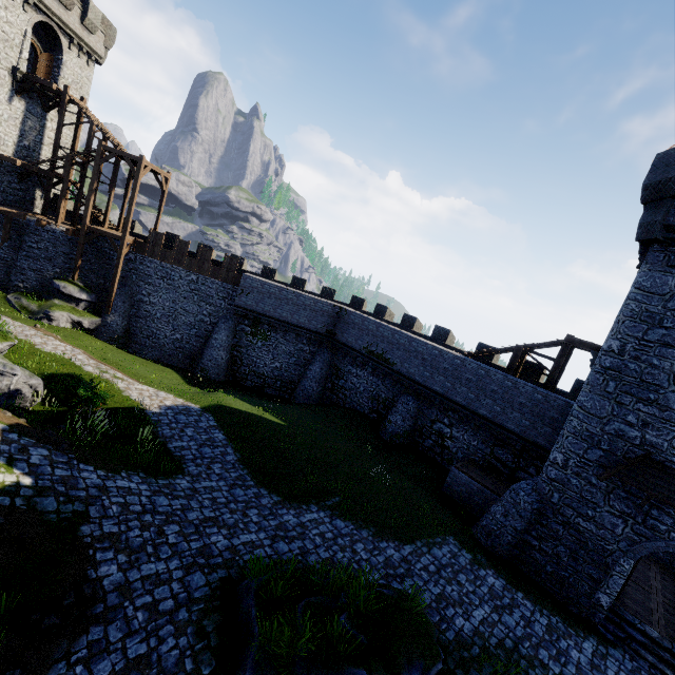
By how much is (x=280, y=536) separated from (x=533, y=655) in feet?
27.6

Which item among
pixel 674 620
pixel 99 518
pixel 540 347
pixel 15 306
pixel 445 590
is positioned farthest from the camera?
pixel 15 306

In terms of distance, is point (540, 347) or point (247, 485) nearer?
point (247, 485)

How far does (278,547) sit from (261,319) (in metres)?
19.3

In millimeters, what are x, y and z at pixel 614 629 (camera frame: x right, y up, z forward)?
(9953, -10484, 12133)

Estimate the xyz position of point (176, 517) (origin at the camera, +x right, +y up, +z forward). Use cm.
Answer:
(-473, -529, 993)

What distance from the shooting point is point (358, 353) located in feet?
83.0

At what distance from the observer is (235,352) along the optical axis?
2794 centimetres

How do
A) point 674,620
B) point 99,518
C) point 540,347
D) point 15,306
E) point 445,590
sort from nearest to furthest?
point 99,518 < point 445,590 < point 674,620 < point 540,347 < point 15,306

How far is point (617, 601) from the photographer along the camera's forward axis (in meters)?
13.1

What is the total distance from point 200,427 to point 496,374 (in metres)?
15.5

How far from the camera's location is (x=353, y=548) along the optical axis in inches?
460

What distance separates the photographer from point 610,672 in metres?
10.5

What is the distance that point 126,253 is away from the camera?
86.9ft

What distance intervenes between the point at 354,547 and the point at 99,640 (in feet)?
24.4

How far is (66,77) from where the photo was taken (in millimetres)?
27516

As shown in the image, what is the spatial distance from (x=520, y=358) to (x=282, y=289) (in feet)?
56.7

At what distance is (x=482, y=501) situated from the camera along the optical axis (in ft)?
54.5

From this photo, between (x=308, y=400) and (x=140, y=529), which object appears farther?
(x=308, y=400)

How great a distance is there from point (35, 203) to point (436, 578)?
3843 centimetres

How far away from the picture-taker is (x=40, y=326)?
22.3 metres

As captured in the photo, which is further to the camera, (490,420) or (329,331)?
(329,331)

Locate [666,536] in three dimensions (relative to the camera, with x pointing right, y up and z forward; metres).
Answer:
(11.22, -6.79, 11.52)
